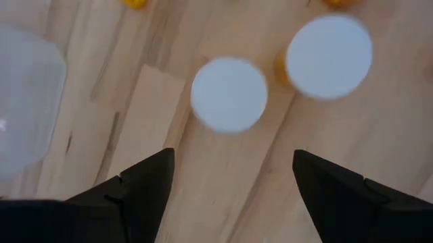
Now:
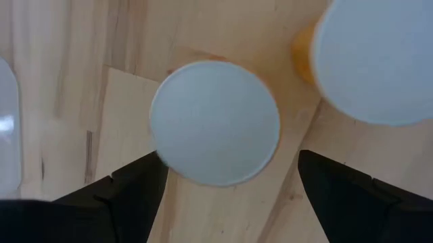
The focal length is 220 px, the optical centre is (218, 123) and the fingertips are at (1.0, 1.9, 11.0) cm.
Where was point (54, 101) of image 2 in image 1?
[93, 86]
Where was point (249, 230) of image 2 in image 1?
[236, 200]
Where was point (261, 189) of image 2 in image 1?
[247, 165]
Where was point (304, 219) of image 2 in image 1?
[277, 190]
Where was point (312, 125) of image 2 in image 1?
[285, 118]
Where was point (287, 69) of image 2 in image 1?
[272, 76]
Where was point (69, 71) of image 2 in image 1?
[110, 64]
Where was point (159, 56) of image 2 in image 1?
[182, 59]
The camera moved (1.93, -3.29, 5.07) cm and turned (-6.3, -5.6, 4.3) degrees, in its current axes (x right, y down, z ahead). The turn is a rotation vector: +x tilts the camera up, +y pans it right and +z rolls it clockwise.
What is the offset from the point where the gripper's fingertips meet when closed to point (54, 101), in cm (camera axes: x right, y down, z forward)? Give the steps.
Match in image 1: (93, 86)
Lens distortion: small
Corrected for the turn = (93, 86) rotated by (6.3, 5.6, -4.3) degrees = (114, 72)
Disparity in x = 114 − 54 = 60 px
Pixels from centre = 114 − 218 = -104 px
Depth = (focal length × move right − pixels from centre × move ahead) ÷ disparity = (220 × 1.93 − (-104) × 5.07) ÷ 60 = (424.6 − (-527.28)) ÷ 60 = 951.88 ÷ 60 = 15.9 cm
Right of the camera = (x − centre x) × depth ÷ focal length = (54 − 218) × 15.9 ÷ 220 = -11.9 cm
Down from the camera = (y − centre y) × depth ÷ focal length = (101 − 123) × 15.9 ÷ 220 = -1.6 cm
From the fingertips = (right, down, depth) − fingertips = (-11.9, -1.6, 15.9) − (1.0, 1.9, 11.0) = (-12.9, -3.5, 4.9) cm
Between the fingers? no
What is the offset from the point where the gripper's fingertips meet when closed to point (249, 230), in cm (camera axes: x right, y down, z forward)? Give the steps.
Match in image 1: (236, 200)
Lens distortion: small
Corrected for the turn = (236, 200) rotated by (6.3, 5.6, -4.3) degrees = (262, 172)
Disparity in y = 172 − 230 = -58 px
Pixels from centre = 172 − 123 = 49 px
Depth = (focal length × move down − pixels from centre × move ahead) ÷ disparity = (220 × (-3.29) − 49 × 5.07) ÷ (-58) = (-723.8 − 248.43) ÷ (-58) = -972.23 ÷ (-58) = 16.8 cm
Right of the camera ≈ 2.5 cm
Down from the camera ≈ 8.3 cm
From the fingertips = (right, down, depth) − fingertips = (2.5, 8.3, 16.8) − (1.0, 1.9, 11.0) = (1.5, 6.4, 5.8) cm
Between the fingers? no
